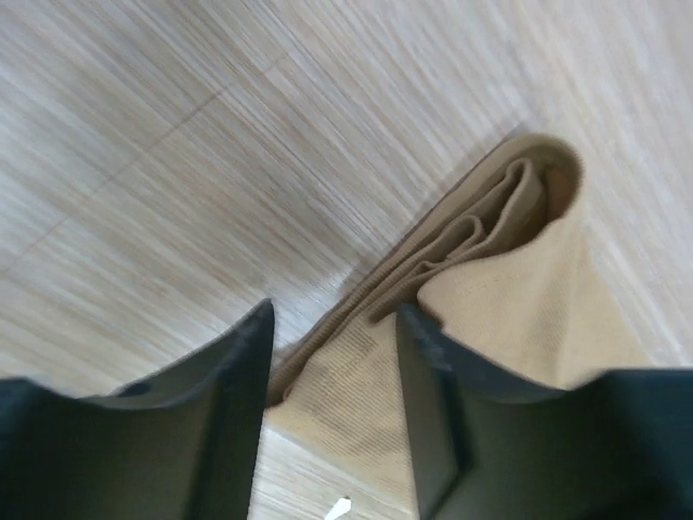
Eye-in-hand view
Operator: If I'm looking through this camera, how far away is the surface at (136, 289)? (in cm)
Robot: 14.8
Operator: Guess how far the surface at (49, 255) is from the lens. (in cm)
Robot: 13.6
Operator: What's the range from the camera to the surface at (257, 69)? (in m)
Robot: 0.142
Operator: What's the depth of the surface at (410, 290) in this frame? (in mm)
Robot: 176
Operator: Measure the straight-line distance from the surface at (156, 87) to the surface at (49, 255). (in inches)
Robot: 2.5
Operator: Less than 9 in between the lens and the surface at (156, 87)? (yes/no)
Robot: Yes.
